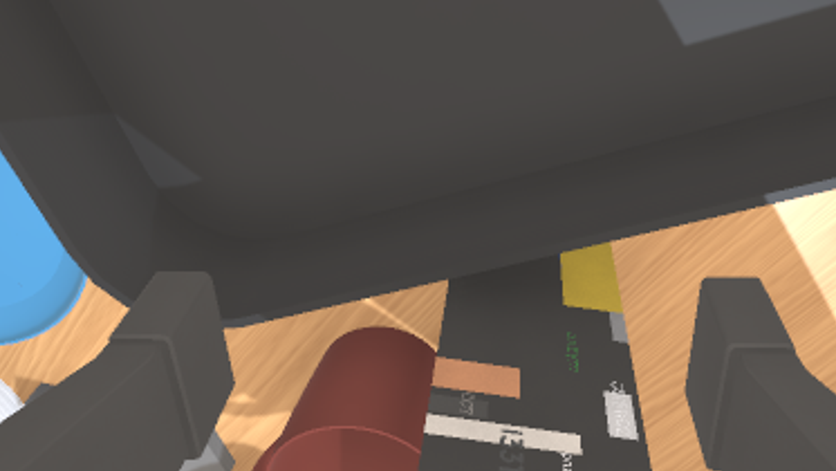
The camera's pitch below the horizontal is 58 deg.
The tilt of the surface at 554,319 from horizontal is 90 deg.
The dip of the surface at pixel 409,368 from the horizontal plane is 84 deg.
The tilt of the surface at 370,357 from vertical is 6 deg.
